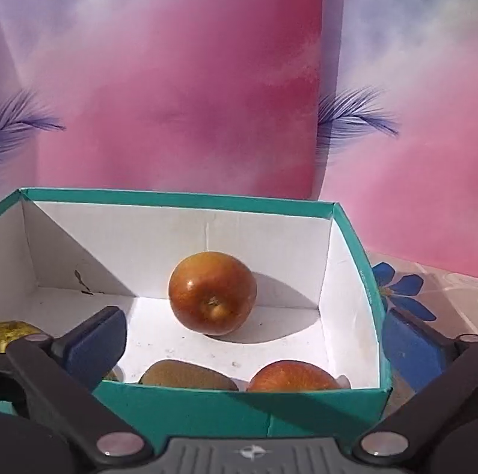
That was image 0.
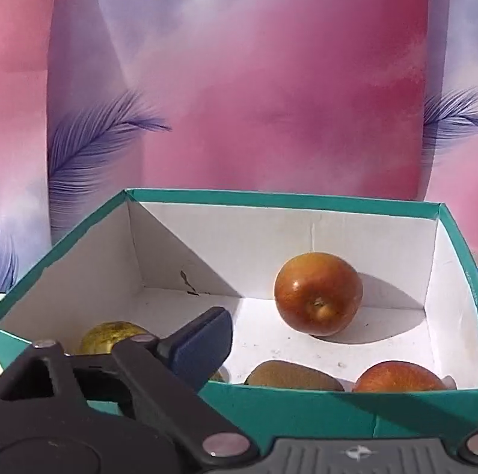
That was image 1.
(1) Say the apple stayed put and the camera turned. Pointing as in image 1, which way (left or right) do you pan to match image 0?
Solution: right
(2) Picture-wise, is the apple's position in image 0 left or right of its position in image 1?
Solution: left
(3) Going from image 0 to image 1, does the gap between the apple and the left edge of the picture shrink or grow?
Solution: grow
